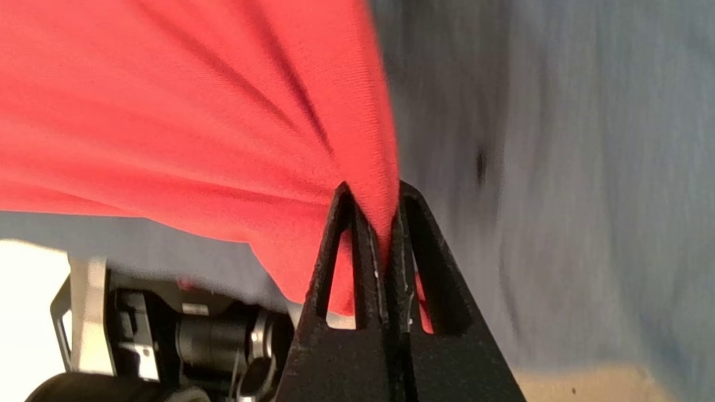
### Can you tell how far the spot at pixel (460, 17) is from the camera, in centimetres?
13.4

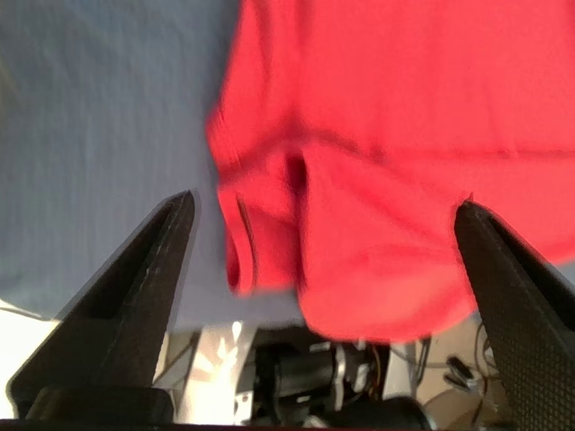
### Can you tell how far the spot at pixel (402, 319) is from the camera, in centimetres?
32.4

